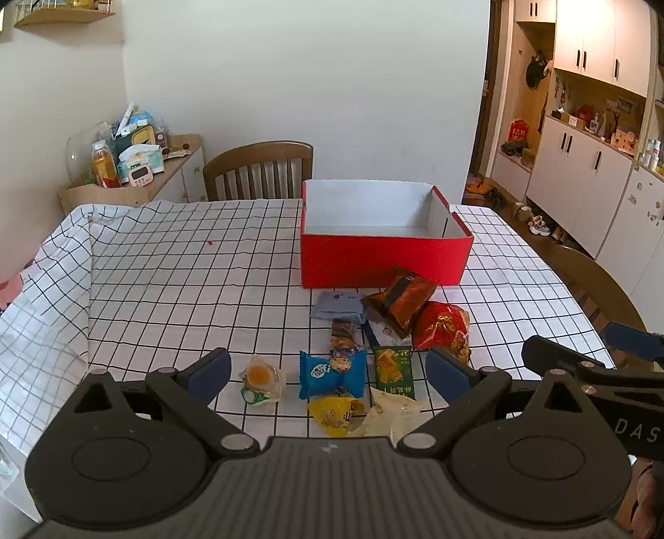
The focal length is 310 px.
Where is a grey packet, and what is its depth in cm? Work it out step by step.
Pixel: (338, 306)
Endpoints: (315, 302), (365, 310)
Apparent span = √((365 − 315)² + (310 − 302)²) = 51 px
Physical span ≈ 8.0 cm
Depth = focal length × physical span / apparent span = 310 × 8.0 / 51 = 48.6 cm
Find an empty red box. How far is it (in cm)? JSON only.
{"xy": [382, 259], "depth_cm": 47.7}
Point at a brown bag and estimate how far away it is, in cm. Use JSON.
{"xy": [401, 299], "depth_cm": 42.9}
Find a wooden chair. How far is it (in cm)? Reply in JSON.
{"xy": [259, 170], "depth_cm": 116.1}
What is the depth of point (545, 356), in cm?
12.6
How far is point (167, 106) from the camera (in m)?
1.080
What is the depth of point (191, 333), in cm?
42.9
